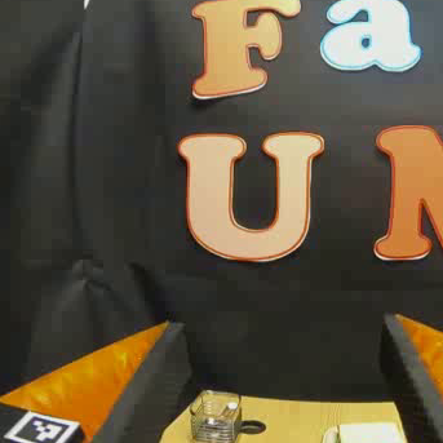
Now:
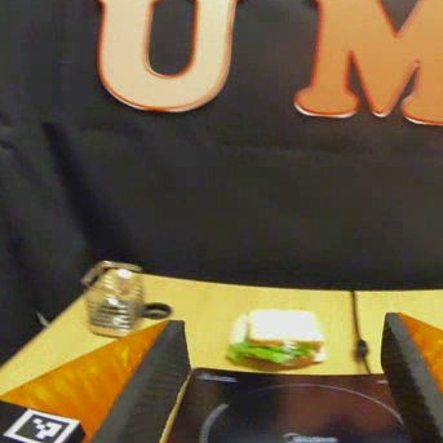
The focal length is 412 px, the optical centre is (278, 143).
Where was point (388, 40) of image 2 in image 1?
out of view
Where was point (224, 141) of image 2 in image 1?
[308, 284]
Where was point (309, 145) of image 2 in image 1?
[387, 285]
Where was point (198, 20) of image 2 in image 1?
[278, 177]
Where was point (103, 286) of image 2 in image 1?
[203, 409]
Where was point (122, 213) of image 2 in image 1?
[214, 346]
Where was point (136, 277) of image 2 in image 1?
[233, 400]
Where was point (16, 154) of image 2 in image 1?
[110, 293]
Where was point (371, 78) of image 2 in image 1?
[442, 221]
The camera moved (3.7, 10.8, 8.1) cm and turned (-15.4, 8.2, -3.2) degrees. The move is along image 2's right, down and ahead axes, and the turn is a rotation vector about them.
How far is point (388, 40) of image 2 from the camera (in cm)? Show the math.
In image 1: out of view, so can't triangulate
Depth ≈ 75.3 cm
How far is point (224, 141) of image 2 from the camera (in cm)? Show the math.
In image 1: (308, 284)
Lens distortion: too large to triangulate
Depth ≈ 78.7 cm
